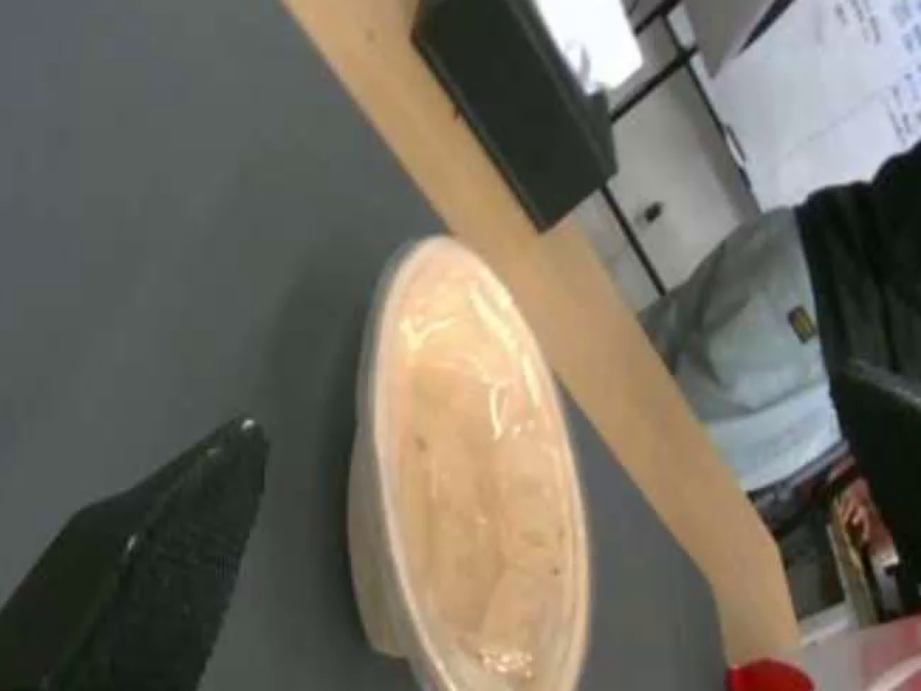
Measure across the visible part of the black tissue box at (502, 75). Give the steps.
Real span: about 10.1 cm
Edge pixels: (455, 102), (556, 46)
Span in the image = sqrt((556 - 455)^2 + (102 - 46)^2) = 115 px
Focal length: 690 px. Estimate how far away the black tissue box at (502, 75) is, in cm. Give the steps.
Distance from the camera = focal length * real span / span in the image = 690 * 10.1 / 115 = 60.6 cm
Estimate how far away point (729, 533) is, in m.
0.936
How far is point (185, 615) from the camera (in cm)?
9.2
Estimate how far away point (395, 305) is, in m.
0.323
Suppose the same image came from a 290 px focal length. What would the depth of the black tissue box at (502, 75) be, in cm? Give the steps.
Distance from the camera = focal length * real span / span in the image = 290 * 10.1 / 115 = 25.5 cm
